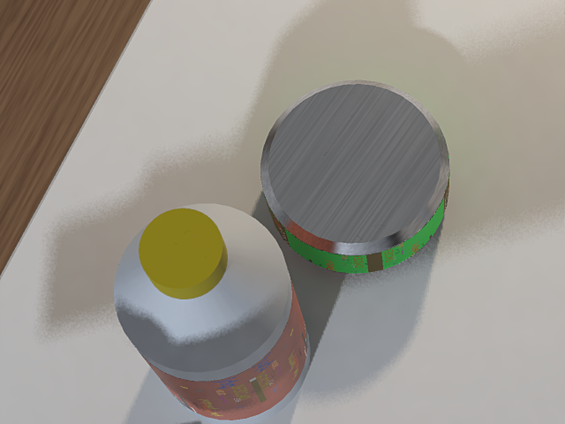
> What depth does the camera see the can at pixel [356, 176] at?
From where the picture was taken, the can at pixel [356, 176] is about 594 millimeters away.
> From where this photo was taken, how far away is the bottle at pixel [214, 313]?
The camera depth at the bottle at pixel [214, 313] is 487 millimeters.
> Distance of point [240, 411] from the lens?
Looking through the camera, point [240, 411] is about 567 millimeters away.
